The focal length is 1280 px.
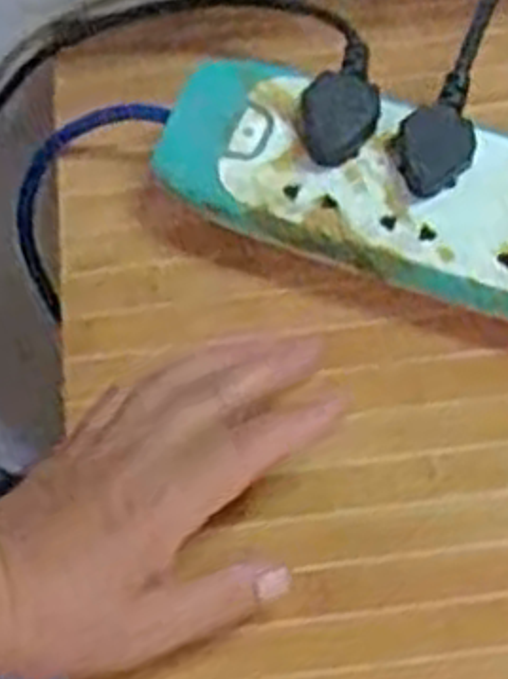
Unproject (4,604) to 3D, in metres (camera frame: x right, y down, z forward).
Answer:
(-0.079, 0.084, 0.419)

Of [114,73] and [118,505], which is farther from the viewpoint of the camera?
[114,73]

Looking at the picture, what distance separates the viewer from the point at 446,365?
52.1cm

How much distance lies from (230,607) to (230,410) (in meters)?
0.069

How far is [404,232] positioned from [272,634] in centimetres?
16.5

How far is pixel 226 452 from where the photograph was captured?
438 millimetres

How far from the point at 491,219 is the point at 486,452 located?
9.3 centimetres

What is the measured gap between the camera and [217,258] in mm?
554

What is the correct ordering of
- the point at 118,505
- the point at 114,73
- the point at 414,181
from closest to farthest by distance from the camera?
the point at 118,505, the point at 414,181, the point at 114,73

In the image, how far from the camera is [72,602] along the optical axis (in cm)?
42.8

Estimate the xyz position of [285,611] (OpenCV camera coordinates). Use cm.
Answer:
(1.2, 10.2, 48.5)

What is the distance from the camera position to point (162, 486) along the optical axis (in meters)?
0.434

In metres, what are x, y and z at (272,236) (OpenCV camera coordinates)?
(0.008, -0.042, 0.522)

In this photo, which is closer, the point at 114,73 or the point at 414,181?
the point at 414,181

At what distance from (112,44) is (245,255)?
12.3 cm

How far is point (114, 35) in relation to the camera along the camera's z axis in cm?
59.1

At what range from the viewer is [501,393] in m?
0.515

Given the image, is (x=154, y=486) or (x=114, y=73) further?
(x=114, y=73)

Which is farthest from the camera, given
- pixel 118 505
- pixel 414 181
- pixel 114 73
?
pixel 114 73

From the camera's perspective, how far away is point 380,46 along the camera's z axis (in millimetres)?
592

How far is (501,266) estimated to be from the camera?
0.500m

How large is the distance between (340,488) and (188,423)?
0.268 ft

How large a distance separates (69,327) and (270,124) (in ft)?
0.399
